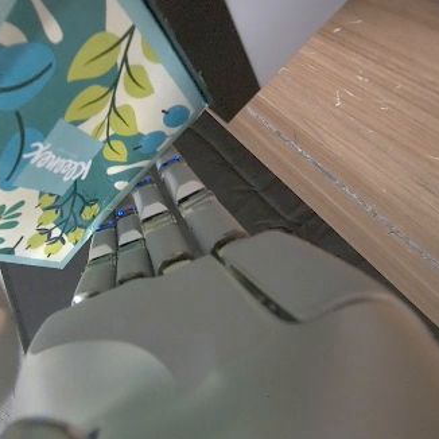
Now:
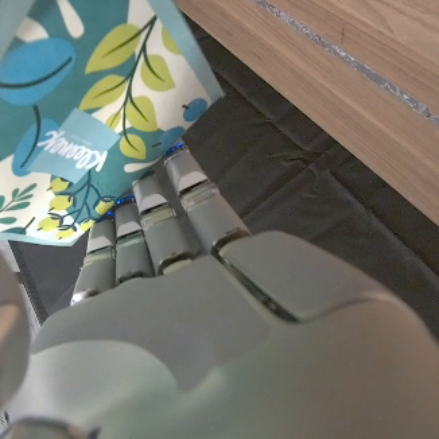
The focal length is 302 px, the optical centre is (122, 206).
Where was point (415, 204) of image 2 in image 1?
[390, 281]
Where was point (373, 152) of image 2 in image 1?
[345, 230]
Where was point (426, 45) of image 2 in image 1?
[354, 162]
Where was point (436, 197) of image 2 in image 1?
[404, 280]
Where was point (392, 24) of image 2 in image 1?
[327, 141]
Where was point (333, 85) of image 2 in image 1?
[299, 170]
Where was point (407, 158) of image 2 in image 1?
[371, 242]
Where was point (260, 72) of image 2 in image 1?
[243, 143]
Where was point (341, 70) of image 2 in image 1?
[302, 161]
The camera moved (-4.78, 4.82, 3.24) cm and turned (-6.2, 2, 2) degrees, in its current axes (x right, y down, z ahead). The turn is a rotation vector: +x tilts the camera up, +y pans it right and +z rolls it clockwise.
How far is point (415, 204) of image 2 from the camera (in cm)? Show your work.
In image 1: (390, 281)
Lens distortion: small, but non-square pixels can throw off triangulation
Depth by eye ~ 49.4 cm
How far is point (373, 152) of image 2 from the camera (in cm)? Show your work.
In image 1: (345, 230)
Lens distortion: small, but non-square pixels can throw off triangulation
Depth by eye ~ 48.3 cm
